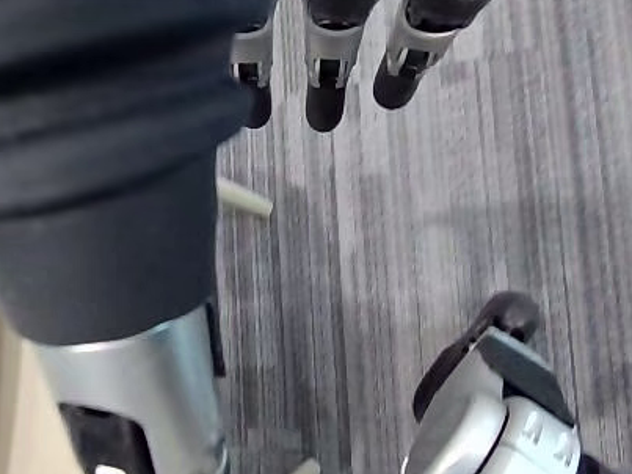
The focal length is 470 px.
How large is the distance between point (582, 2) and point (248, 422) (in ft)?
2.109

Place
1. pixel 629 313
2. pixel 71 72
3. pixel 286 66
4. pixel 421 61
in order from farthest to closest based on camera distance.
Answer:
pixel 286 66 > pixel 629 313 > pixel 421 61 > pixel 71 72

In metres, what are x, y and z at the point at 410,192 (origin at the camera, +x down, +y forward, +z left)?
(-0.055, 0.595, -0.113)

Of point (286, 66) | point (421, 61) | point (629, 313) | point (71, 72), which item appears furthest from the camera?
point (286, 66)

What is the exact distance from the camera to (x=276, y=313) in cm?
61.8

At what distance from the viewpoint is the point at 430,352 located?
22.82 inches

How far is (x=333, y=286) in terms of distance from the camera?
1.986 ft

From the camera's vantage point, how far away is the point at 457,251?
58.1 cm

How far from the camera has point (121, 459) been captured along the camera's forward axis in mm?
67

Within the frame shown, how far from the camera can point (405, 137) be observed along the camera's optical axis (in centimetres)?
60.1

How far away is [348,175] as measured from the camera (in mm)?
611

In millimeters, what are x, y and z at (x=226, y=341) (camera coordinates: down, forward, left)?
(142, 629, 122)

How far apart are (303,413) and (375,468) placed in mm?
106

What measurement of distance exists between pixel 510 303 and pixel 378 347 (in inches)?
6.13

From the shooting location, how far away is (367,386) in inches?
23.24

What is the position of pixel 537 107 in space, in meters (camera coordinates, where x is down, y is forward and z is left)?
(-0.148, 0.576, -0.249)

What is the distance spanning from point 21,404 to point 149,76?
22.8 cm

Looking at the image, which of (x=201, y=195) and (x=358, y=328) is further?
(x=358, y=328)

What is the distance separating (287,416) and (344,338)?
0.128 metres

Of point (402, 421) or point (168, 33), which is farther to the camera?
point (402, 421)

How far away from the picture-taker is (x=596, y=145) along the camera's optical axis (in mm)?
562

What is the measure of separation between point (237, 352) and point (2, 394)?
1.381 ft

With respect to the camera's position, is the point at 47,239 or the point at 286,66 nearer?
the point at 47,239
